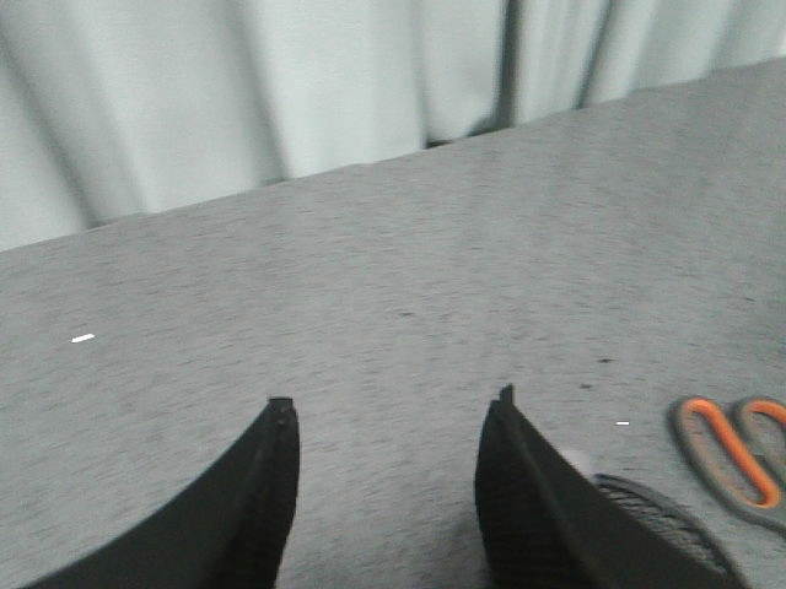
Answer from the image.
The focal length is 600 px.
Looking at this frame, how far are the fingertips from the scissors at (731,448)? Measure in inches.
About 11.7 in.

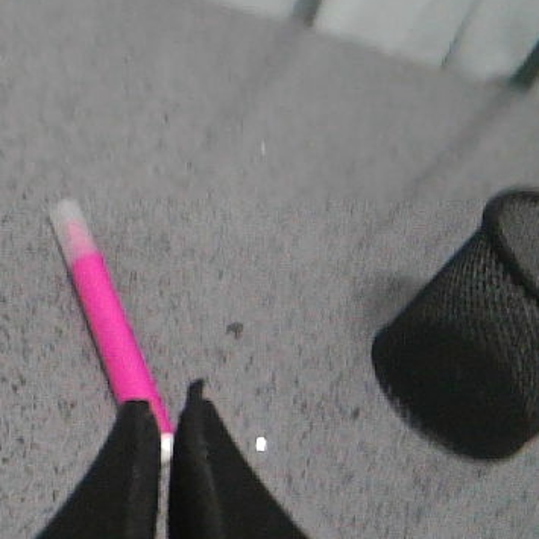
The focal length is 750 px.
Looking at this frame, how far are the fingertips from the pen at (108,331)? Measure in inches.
About 7.3 in.

